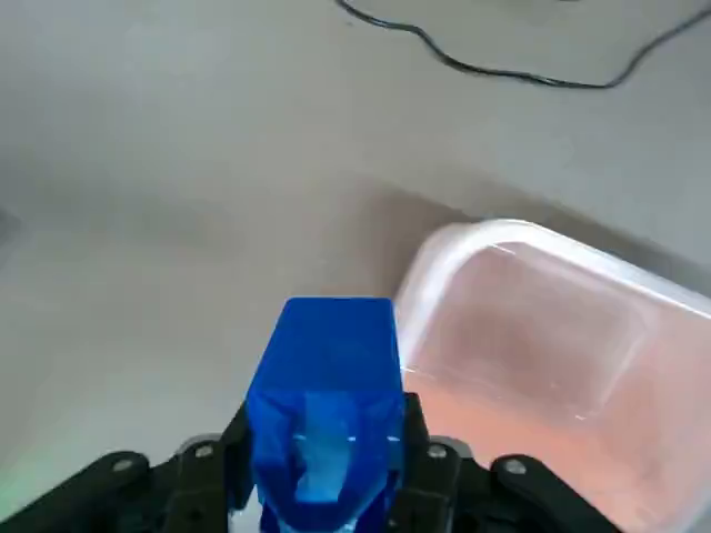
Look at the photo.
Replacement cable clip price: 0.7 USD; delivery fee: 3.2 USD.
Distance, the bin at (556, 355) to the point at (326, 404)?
45.0cm
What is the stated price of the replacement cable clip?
The stated price of the replacement cable clip is 0.7 USD.
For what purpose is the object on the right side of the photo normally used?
It is normally used for holding or storing items.
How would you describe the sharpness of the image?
The image is somewhat soft and lacks fine detail.
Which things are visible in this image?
A blue and black gripper, a translucent pinkish container and a dark cable.
